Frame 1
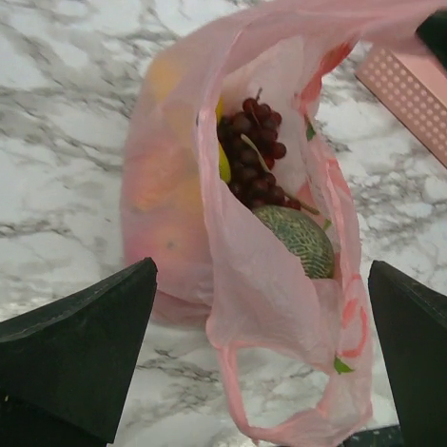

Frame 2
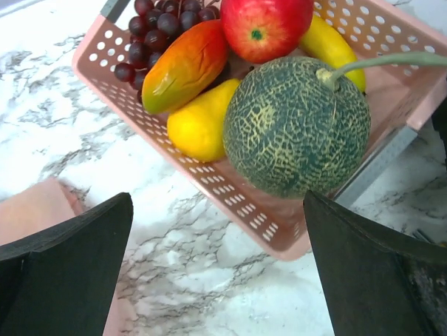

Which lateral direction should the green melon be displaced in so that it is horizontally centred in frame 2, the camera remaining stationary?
left
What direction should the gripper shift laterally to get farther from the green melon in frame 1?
left
